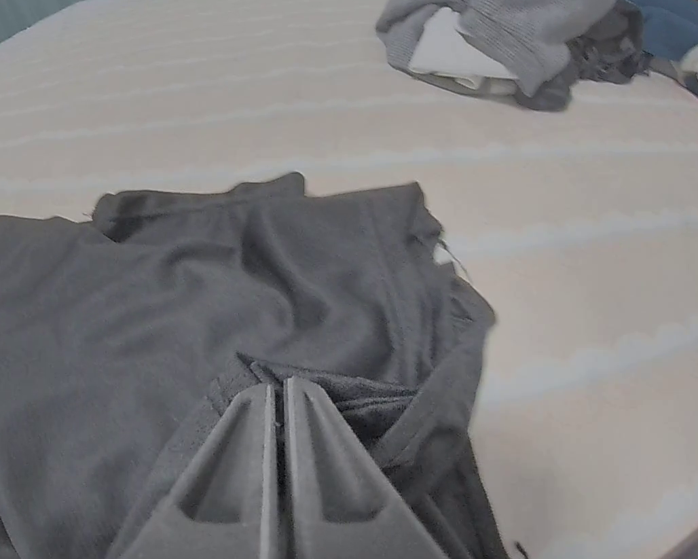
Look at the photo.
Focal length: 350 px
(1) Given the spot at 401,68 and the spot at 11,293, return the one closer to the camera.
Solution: the spot at 11,293
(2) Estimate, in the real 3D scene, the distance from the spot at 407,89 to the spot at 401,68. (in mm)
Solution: approx. 38 mm
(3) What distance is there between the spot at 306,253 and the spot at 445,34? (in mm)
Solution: approx. 260 mm
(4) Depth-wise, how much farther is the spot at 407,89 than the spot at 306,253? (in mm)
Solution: approx. 140 mm
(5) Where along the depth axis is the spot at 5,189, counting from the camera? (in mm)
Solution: approx. 214 mm
